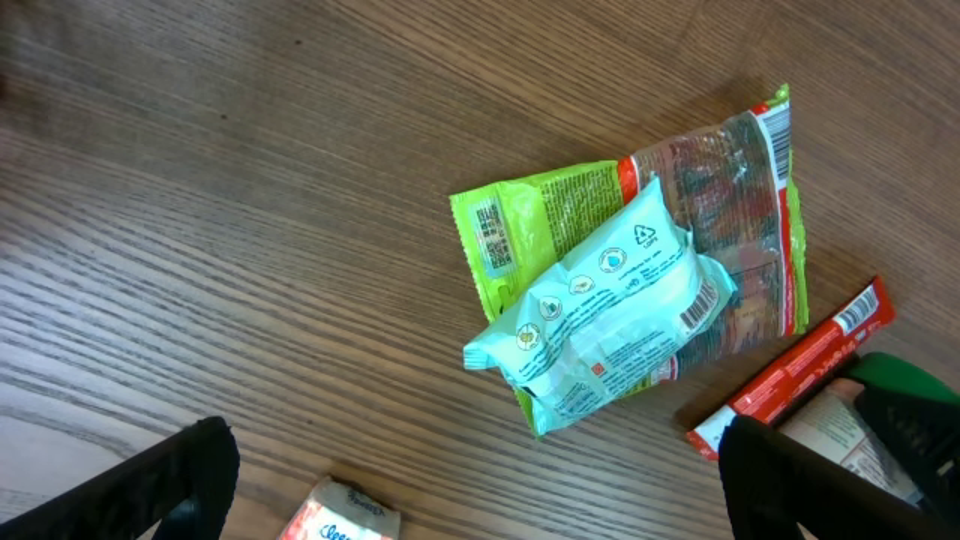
Given the fingertips' 70 centimeters straight-line range, does the barcode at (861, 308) lie out of range?
(a) No
(b) Yes
=> (a) No
moving the gripper 30 centimeters forward: do the fingertips end up past the red-and-white packet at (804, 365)?
(a) Yes
(b) No
=> (a) Yes
If we want the gripper closer to the red-and-white packet, do we nudge it right or left?
(a) right
(b) left
=> (a) right
